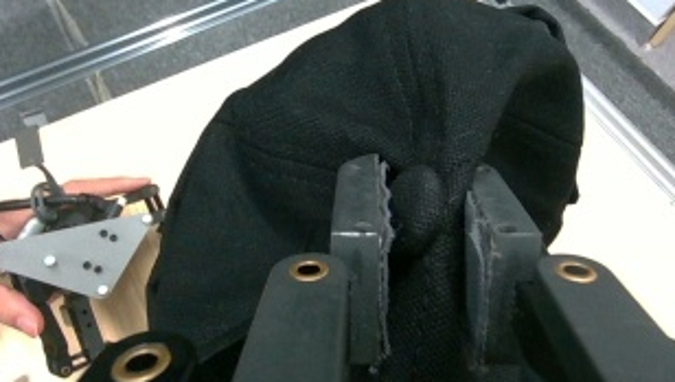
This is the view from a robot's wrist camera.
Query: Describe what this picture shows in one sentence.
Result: Two dark gripper jaws are open around a raised fold of black fabric on a light surface, while a hand holds a grey metal device at the left.
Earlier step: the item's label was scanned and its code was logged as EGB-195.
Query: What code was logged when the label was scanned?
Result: It was EGB-195.
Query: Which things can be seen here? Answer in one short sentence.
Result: A black cap, a pale tabletop, dark gripper jaws, and a hand with a metal and black device are in view.
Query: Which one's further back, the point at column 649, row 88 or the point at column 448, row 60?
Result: The point at column 649, row 88
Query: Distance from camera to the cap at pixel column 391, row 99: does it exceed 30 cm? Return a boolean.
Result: False
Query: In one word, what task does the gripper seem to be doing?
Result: Grasping
